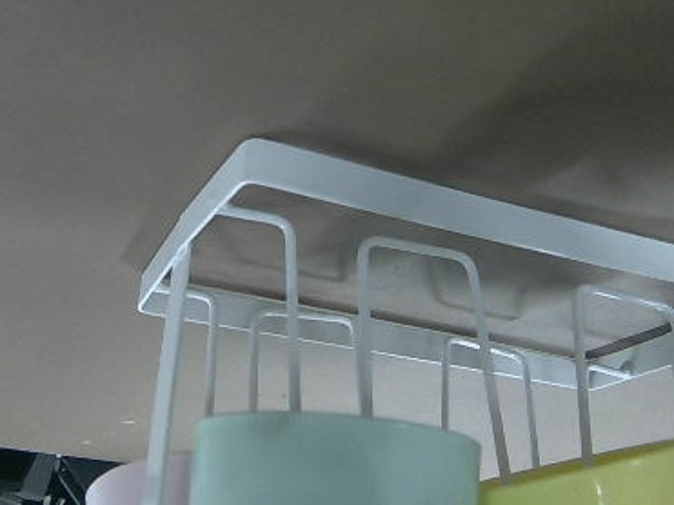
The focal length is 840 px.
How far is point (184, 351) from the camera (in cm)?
43.9
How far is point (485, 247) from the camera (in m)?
0.303
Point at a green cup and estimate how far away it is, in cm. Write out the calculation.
Pixel: (302, 496)
Edge pixels: (191, 497), (476, 497)
Apparent size = 476 - 191 = 285 px
Actual size ≈ 6.9 cm
Distance = focal length * actual size / apparent size = 840 * 6.9 / 285 = 20.3 cm
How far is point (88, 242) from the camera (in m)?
0.321
